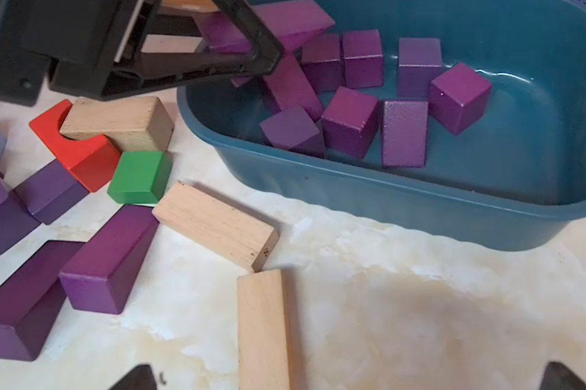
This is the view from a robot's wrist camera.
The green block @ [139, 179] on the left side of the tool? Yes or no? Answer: Yes.
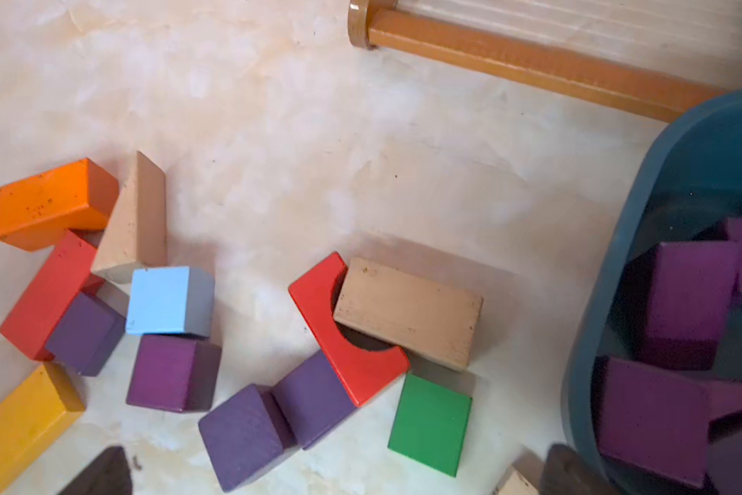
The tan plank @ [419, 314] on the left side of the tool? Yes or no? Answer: No.
